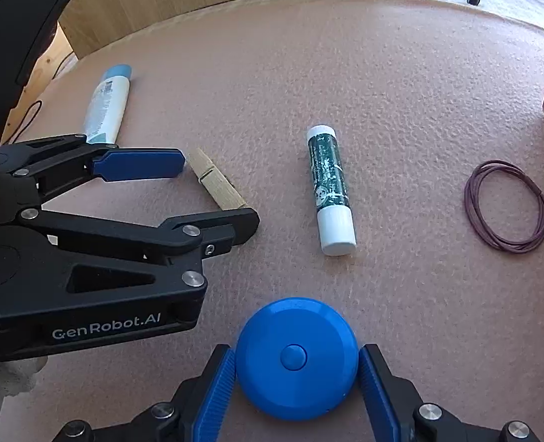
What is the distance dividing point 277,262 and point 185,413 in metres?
0.087

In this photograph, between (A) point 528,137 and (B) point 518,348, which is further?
(A) point 528,137

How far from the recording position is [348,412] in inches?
4.13

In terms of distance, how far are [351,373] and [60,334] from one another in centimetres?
9.8

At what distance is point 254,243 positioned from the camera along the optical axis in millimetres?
155

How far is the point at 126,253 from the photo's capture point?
96mm

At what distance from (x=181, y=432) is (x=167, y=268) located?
4.9cm

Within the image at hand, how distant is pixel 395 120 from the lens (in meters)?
0.167

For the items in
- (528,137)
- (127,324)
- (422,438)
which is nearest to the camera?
(422,438)

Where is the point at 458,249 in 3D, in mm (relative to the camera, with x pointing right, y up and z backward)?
(85, -10, -123)

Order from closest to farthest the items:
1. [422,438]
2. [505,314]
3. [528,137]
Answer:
[422,438]
[505,314]
[528,137]

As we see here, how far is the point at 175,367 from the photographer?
0.136 metres

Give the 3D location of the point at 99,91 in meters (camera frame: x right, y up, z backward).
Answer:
(-0.173, 0.137, -0.257)

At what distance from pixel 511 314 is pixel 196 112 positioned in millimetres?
238

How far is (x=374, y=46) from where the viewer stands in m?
0.209

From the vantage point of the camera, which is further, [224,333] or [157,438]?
[224,333]

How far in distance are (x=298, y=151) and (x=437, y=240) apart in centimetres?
9.0

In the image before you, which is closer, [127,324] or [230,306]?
[127,324]

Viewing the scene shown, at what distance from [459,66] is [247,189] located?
0.592 feet

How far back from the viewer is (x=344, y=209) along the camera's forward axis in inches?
5.29

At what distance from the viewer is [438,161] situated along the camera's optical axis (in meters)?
0.147

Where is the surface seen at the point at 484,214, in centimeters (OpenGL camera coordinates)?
(10.3, 0.7, -12.6)

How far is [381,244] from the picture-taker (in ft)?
0.443
